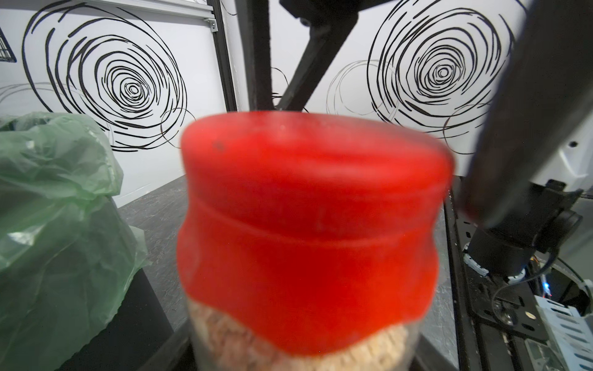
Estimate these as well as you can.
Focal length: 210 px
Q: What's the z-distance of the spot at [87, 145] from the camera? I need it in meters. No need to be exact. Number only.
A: 0.12
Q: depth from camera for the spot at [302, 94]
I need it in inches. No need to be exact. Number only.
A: 4
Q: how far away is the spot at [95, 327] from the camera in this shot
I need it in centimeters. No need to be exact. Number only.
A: 12
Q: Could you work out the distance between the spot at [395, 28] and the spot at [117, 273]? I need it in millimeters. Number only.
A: 650
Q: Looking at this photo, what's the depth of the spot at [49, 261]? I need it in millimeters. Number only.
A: 95
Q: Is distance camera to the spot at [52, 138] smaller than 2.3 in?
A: No
